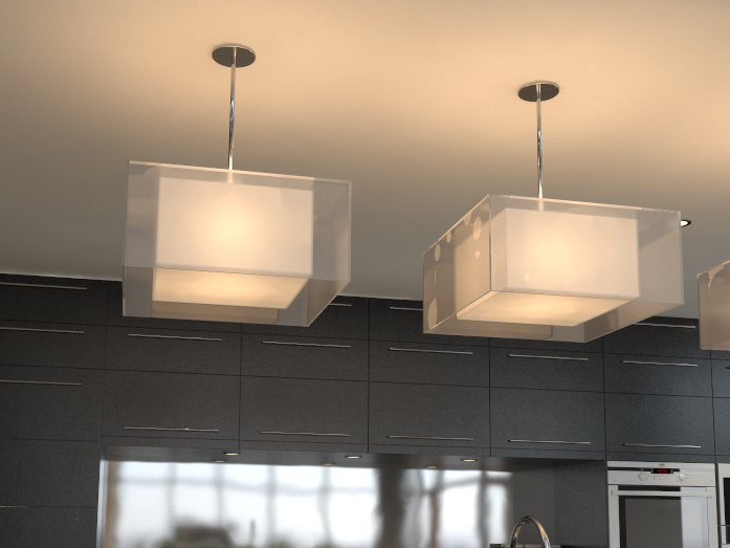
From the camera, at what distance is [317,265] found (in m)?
2.25

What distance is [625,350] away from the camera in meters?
5.57

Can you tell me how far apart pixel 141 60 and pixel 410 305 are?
113 inches

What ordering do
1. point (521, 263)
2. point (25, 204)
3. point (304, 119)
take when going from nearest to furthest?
point (521, 263) → point (304, 119) → point (25, 204)

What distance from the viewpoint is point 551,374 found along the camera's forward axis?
541cm

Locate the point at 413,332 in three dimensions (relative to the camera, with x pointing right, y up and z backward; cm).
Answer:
(27, -33, -526)

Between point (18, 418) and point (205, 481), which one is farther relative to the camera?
point (205, 481)

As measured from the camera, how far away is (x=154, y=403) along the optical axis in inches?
189

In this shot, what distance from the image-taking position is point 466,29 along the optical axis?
2.52 m

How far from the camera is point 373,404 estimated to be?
5.09m

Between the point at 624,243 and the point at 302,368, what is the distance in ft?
9.28

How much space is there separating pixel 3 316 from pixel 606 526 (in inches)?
139

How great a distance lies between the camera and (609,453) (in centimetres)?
537

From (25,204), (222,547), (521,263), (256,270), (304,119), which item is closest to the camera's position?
(256,270)

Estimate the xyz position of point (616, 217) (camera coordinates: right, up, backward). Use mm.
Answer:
(657, 144, -2491)

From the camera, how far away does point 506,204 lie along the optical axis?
7.94 ft

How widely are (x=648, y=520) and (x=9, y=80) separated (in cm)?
422

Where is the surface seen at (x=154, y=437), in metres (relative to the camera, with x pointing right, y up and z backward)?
(-1.11, -0.86, -4.77)

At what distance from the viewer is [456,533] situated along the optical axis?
572 centimetres

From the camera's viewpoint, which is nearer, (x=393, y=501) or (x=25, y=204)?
(x=25, y=204)

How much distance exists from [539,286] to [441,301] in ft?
1.30

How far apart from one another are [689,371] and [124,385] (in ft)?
10.9

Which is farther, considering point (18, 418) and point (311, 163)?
point (18, 418)
